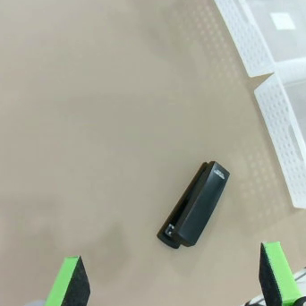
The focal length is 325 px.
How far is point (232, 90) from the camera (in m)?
0.47
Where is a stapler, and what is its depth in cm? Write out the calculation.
Position in the image: (195, 205)
Edges: (170, 247), (222, 166)
Size in pixels = √((222 - 170)² + (247 - 166)²) = 96 px
True size ≈ 12.1 cm
Depth = focal length · true size / size in pixels = 325 · 12.1 / 96 = 41.0 cm
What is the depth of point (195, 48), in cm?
46.1
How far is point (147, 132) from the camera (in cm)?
42.3
